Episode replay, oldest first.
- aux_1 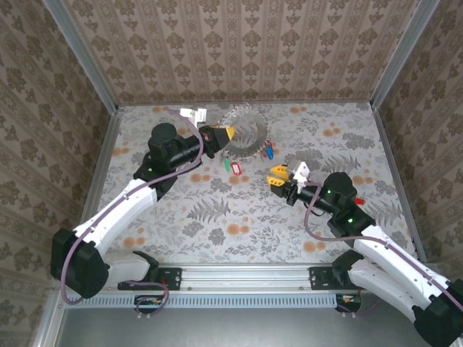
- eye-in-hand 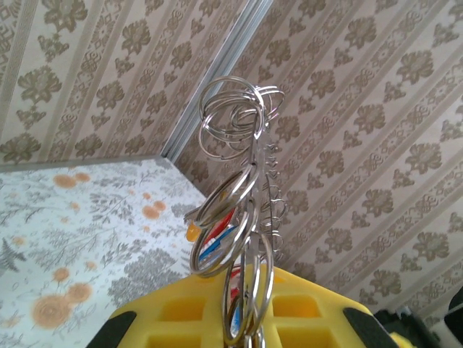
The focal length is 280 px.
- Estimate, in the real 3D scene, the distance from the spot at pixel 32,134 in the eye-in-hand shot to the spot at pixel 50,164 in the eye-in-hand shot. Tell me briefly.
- Roughly 7.7 centimeters in a straight line.
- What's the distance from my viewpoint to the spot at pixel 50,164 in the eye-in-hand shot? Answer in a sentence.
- It's 58.4 centimeters away.
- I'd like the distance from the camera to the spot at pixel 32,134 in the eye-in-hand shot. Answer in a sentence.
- It's 52.9 centimeters away.
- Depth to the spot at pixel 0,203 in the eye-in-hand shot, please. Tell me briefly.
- Roughly 44.5 centimeters from the viewpoint.
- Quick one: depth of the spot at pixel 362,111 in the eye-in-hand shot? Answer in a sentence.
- It's roughly 65.4 centimeters from the lens.
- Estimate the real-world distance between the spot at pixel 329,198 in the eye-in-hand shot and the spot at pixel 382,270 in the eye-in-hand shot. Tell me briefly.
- Roughly 20.4 centimeters in a straight line.
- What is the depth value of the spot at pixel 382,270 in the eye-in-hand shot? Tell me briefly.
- Somewhere near 66.7 centimeters.
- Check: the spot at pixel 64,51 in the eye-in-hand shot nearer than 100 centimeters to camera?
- yep
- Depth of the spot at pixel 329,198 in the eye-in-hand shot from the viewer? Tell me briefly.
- Close to 70.7 centimeters.
